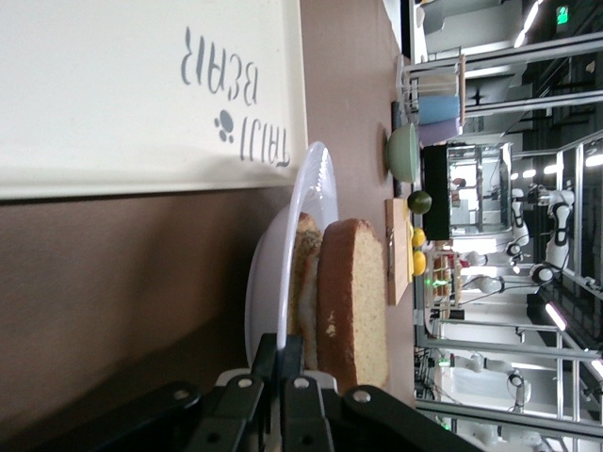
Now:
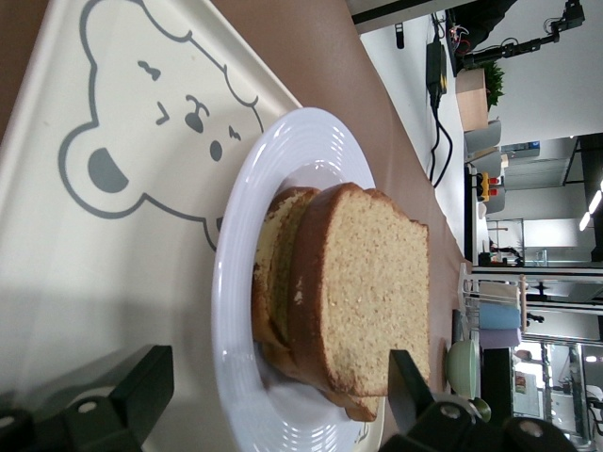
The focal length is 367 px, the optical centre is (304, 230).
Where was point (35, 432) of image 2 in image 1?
on the gripper
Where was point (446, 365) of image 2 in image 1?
[386, 154]
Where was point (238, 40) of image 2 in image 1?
out of view
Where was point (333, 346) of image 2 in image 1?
moved
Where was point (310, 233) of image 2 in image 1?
moved
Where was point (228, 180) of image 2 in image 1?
out of view
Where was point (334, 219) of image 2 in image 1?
moved
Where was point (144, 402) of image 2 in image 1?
on the gripper
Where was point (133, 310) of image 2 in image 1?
out of view
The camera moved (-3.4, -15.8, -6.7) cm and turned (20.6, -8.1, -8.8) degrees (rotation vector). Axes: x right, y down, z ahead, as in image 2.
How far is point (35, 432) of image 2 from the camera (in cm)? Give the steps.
In image 1: it moves with the camera, so can't triangulate
Estimated depth ≈ 10.0 cm
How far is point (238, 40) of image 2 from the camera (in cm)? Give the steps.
In image 1: out of view, so can't triangulate
Estimated depth ≈ 19.1 cm
